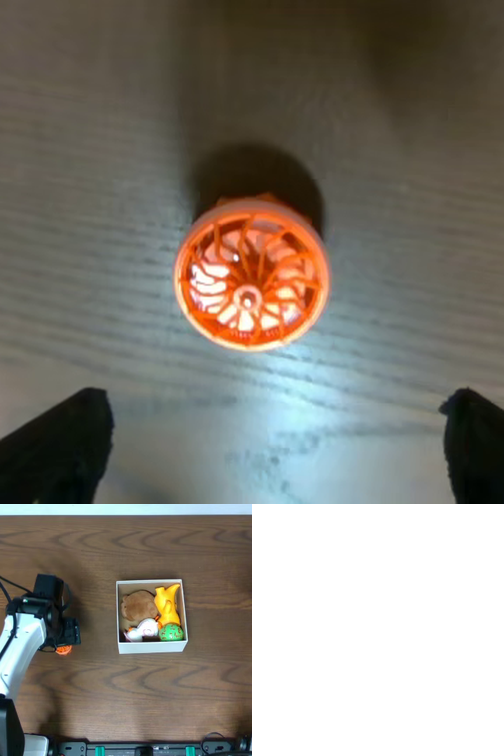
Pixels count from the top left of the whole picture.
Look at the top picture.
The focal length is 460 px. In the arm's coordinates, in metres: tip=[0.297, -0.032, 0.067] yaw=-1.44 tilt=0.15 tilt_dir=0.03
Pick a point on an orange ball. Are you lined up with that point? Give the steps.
Orange ball: at (251, 273)
Spot straight below the gripper: (265, 309)
Offset right in the image: about -0.005 m
Offset up in the image: about 0.012 m
Image right, in the arm's axes = (cos(yaw), sin(yaw)) = (cos(-1.44), sin(-1.44)) = (0.130, -0.991)
Image up, in the arm's axes = (-sin(yaw), cos(yaw)) = (0.991, 0.130)
Move = offset right * image right + offset up * image up = -0.005 * (0.130, -0.991) + 0.012 * (0.991, 0.130) = (0.011, 0.007) m
New position = tip + move = (0.297, -0.032) + (0.011, 0.007) = (0.308, -0.025) m
Distance to move = sqrt(0.011^2 + 0.007^2) = 0.013 m
Lined up (within 0.02 m)? 0.013 < 0.02, so yes
